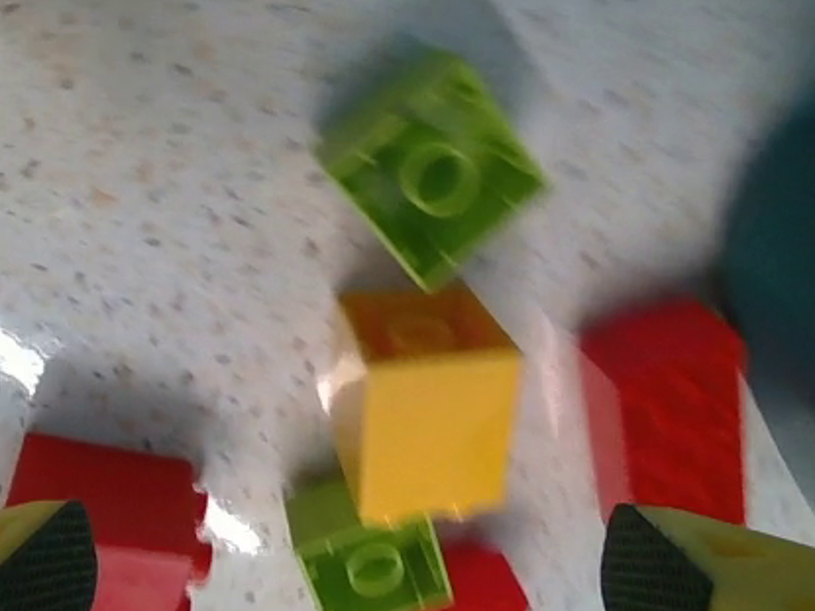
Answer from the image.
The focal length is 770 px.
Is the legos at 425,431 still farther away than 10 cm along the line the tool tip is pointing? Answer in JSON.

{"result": false}

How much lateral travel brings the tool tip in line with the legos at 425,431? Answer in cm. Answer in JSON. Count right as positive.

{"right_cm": 1.5}

